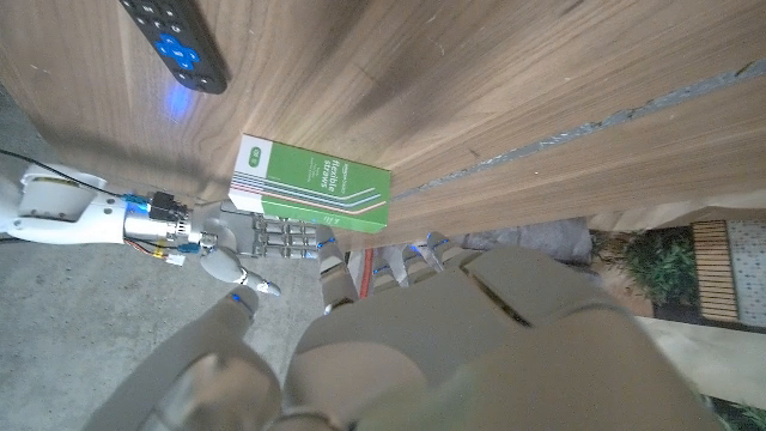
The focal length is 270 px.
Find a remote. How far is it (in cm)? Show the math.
Pixel: (177, 43)
Opposite edges: (159, 55), (204, 21)
Size in pixels = sqrt((204 - 159)^2 + (55 - 21)^2) = 56 px
Physical size ≈ 4.1 cm
Depth = focal length * physical size / size in pixels = 270 * 4.1 / 56 = 19.8 cm
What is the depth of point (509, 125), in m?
0.266
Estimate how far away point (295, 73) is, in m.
0.232
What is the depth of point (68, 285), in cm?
61.1
